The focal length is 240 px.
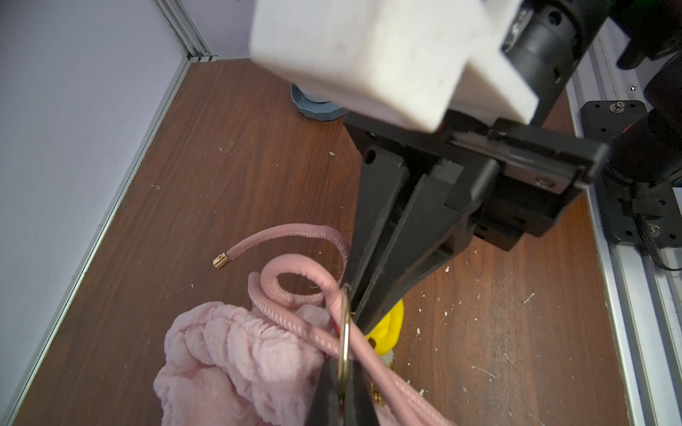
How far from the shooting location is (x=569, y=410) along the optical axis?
224mm

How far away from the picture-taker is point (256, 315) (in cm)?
9.7

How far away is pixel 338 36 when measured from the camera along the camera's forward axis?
45 mm

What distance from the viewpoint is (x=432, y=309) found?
0.897 ft

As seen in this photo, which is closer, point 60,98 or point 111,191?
point 60,98

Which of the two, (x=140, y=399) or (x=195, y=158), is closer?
(x=140, y=399)

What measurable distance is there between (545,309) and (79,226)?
67.5 cm

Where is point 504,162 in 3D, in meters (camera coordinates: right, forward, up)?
(0.063, 0.091, 0.020)

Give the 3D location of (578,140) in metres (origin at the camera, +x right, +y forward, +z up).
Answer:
(0.081, 0.081, 0.025)

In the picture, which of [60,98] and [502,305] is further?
[60,98]

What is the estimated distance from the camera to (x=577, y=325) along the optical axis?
247 mm

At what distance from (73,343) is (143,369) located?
0.132m

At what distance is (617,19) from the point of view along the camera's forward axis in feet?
0.431

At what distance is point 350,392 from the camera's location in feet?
0.219

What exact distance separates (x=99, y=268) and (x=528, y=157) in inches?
21.66

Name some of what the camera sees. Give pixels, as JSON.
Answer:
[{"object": "gold ring", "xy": [345, 343]}]

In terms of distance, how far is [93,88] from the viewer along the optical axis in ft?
1.328

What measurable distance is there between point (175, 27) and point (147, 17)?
5.5cm
